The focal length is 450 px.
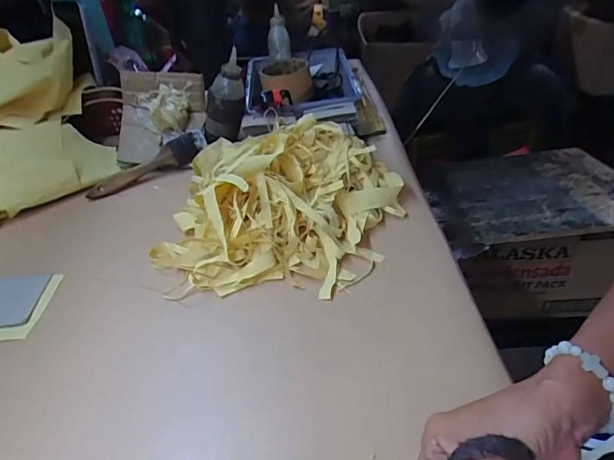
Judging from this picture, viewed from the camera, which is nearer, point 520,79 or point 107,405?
point 107,405

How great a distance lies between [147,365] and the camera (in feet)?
1.295

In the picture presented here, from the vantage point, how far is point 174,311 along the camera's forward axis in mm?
438

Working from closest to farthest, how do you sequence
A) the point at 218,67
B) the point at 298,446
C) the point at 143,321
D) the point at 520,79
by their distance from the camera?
the point at 298,446
the point at 143,321
the point at 218,67
the point at 520,79

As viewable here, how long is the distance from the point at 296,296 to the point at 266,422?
0.127 meters

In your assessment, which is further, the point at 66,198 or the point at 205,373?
the point at 66,198

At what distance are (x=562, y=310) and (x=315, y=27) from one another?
1642 mm

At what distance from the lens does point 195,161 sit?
606 mm

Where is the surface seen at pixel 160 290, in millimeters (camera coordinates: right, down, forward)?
(-150, 62, 460)

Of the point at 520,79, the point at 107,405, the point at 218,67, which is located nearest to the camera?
the point at 107,405

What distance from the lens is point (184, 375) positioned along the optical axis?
1.262 feet

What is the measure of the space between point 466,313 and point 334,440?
160mm

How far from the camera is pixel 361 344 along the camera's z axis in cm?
39.3

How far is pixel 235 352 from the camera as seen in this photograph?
39.7 centimetres

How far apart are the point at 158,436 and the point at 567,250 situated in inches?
26.86

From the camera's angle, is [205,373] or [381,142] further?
[381,142]

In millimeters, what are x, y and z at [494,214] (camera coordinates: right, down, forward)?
(302, -25, 722)

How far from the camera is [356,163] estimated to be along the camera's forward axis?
51.9cm

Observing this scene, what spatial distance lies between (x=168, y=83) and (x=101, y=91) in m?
0.131

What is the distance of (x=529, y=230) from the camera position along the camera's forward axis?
2.207 ft

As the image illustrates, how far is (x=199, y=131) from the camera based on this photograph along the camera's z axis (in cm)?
63.8

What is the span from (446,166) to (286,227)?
0.558m

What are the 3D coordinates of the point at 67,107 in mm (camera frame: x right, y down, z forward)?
(-361, -184, 676)
